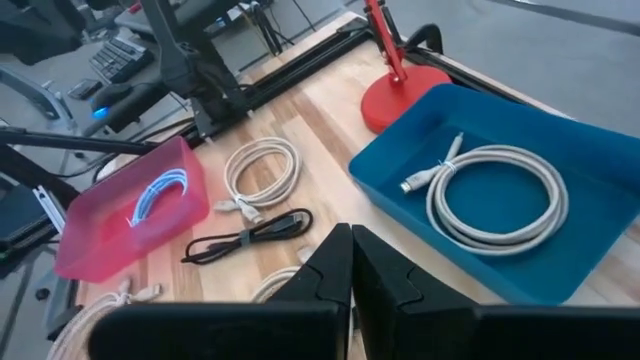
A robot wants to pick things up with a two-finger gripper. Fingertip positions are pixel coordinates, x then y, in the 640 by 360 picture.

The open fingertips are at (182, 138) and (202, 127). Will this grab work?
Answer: No

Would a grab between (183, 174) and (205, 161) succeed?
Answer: Yes

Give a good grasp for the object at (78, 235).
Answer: [[183, 178], [207, 164]]

